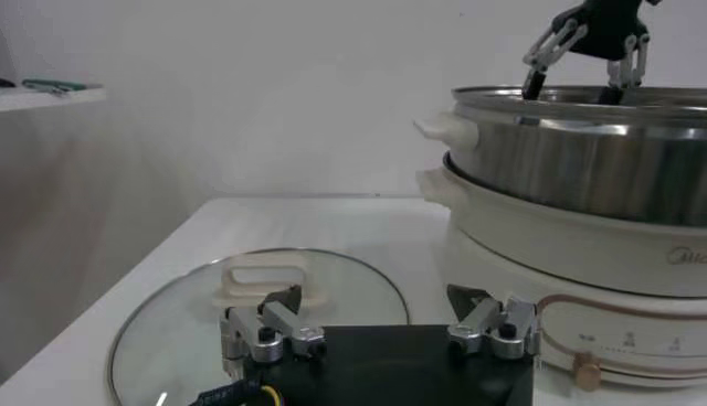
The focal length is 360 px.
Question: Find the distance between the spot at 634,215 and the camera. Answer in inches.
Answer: Depth: 9.3in.

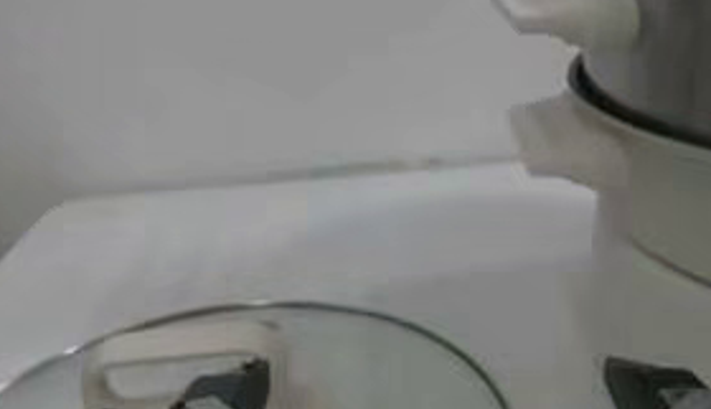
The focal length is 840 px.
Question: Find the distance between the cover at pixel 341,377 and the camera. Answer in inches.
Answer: Depth: 17.4in.

